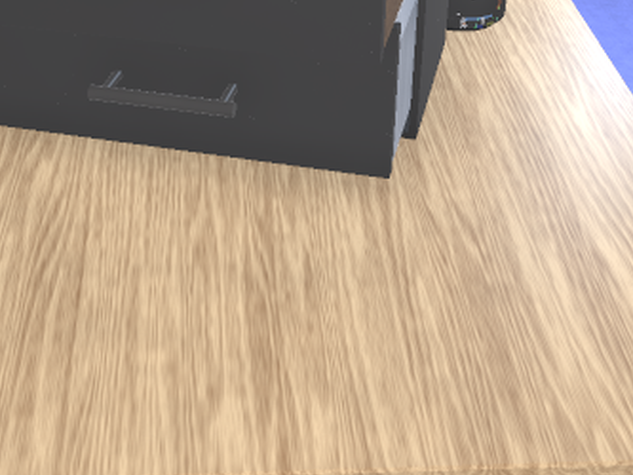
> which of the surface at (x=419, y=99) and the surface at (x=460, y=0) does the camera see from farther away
I'd go with the surface at (x=460, y=0).
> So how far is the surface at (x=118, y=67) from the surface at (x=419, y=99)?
roughly 232 millimetres
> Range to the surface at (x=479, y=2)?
That's 1031 millimetres.
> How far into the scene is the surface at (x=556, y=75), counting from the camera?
About 989 millimetres from the camera.
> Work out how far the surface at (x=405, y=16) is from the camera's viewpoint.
Somewhere near 840 millimetres.
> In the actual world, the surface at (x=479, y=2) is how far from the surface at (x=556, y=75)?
I'd say 101 millimetres.
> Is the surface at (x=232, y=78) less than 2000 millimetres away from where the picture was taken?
Yes
